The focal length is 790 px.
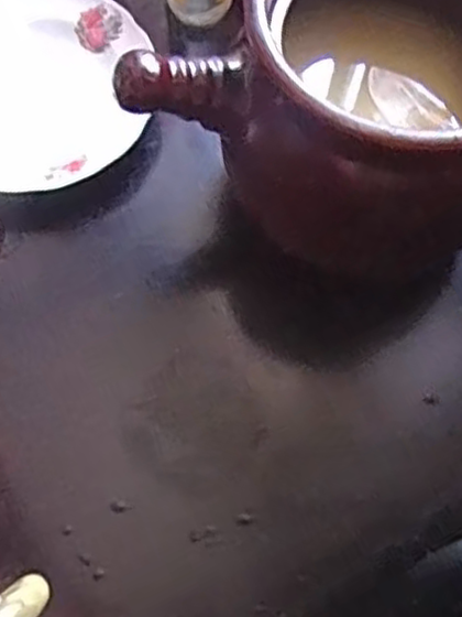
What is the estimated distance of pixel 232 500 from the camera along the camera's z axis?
55.9 cm

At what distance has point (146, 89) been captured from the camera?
472 mm

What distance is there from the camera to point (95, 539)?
1.796ft

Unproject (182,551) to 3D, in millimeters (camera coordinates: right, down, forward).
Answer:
(-31, 157, 549)

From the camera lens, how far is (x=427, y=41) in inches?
24.00

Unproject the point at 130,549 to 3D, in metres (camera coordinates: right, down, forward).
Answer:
(-0.065, 0.155, 0.548)

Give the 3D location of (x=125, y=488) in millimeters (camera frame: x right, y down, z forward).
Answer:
(-71, 119, 561)

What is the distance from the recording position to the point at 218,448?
22.45 inches

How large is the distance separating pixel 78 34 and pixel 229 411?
13.51 inches

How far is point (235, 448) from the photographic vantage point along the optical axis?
0.57m

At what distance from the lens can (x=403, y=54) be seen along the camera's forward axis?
0.62m

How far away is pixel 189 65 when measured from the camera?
0.47 m

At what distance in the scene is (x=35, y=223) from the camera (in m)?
0.62
